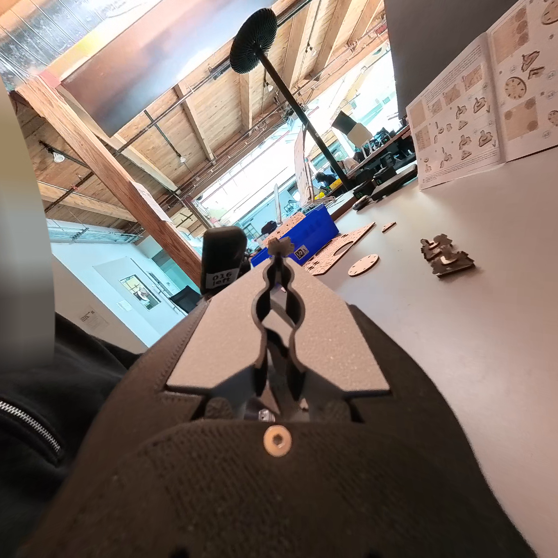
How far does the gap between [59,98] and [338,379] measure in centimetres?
287.9

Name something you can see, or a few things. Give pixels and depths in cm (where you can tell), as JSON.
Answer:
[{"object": "blue bin", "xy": [305, 238], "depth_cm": 69.9}, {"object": "wooden disc", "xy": [363, 264], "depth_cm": 37.3}, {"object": "perforated wooden sheet", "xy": [341, 250]}, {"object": "open booklet", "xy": [483, 99], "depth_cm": 33.3}]

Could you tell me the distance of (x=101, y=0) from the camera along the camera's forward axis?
4.925 ft

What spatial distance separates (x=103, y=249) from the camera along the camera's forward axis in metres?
4.771

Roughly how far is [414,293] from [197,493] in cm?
24.0

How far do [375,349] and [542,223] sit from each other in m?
0.229

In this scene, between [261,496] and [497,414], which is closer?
[261,496]

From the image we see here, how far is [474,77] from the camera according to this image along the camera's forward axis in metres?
0.336

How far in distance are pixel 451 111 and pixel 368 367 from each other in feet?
1.669

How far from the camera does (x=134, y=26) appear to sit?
1974 mm

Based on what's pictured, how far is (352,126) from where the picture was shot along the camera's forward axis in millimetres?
2713

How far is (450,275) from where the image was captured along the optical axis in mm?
216

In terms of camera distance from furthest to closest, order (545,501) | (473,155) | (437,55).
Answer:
1. (437,55)
2. (473,155)
3. (545,501)

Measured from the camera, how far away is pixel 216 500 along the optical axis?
42 mm

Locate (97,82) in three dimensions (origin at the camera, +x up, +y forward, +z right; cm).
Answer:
(167.7, 200.3, -155.0)

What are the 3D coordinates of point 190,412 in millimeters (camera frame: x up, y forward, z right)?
(-33, 59, -22)

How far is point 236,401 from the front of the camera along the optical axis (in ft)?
0.232

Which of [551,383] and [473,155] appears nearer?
[551,383]
